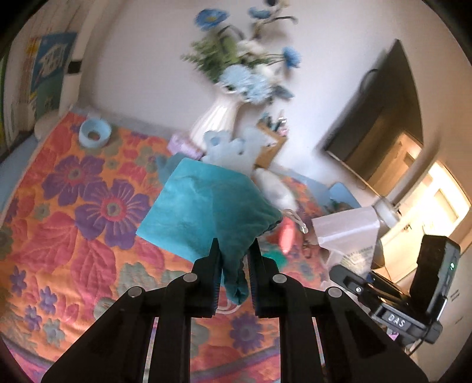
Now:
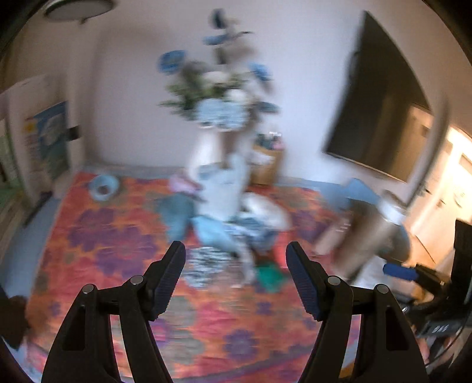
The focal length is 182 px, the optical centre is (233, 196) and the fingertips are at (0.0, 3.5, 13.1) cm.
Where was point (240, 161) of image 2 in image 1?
[256, 134]
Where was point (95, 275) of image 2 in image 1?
[72, 237]
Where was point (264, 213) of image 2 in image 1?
[273, 191]
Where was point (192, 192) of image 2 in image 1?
[195, 156]
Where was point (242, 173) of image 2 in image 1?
[257, 147]
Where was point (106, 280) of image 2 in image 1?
[88, 245]
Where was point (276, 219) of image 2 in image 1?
[285, 200]
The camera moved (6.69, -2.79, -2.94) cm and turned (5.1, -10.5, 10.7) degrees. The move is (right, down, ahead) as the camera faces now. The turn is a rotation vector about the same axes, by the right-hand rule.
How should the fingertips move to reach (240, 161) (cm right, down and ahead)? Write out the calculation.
Same point in image 1: (256, 134)
Lens distortion: small
Corrected for the turn = (256, 134) rotated by (-5.1, 10.5, -10.7) degrees = (279, 143)
Shift in x = 279 - 240 = 39 px
Pixels from centre = 279 - 233 = 46 px
Depth = (focal length * move right - pixels from centre * move ahead) / shift = (182 * 6.69 - 46 * (-2.94)) / 39 = (1217.58 - (-135.24)) / 39 = 1352.82 / 39 = 34.7 cm
Right of the camera ~ 1.2 cm
Down from the camera ~ -6.9 cm
Offset = (right, down, depth) - fingertips = (1.2, -6.9, 34.7) - (0.0, 3.5, 13.1) = (1.2, -10.4, 21.6) cm
Would the fingertips close on that exact spot? no
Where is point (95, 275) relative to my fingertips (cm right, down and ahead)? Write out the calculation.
Same point in image 1: (72, 237)
Lens distortion: too large to triangulate
Depth by eye ~ 20.1 cm
Right of the camera ~ -21.6 cm
Down from the camera ~ 12.2 cm
Offset = (right, down, depth) - fingertips = (-21.6, 12.2, 20.1) - (0.0, 3.5, 13.1) = (-21.6, 8.7, 7.0) cm
Would the fingertips close on that exact spot? no
